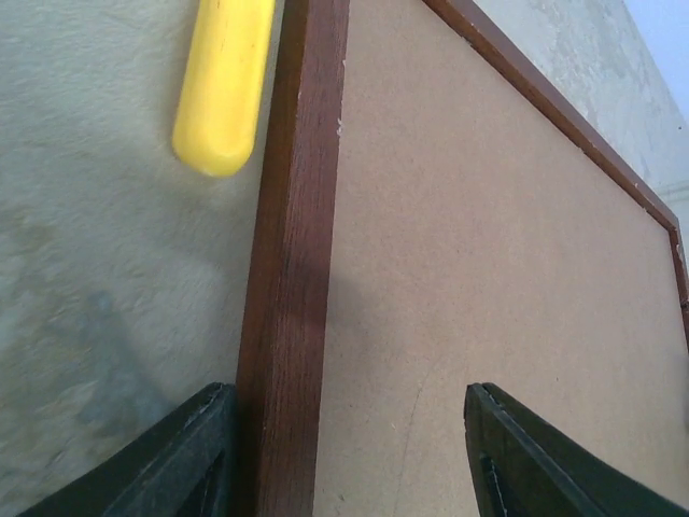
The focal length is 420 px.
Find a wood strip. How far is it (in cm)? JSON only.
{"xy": [283, 331], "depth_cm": 9.8}
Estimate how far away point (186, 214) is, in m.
0.101
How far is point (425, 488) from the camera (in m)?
0.135
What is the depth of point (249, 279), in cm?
10.8
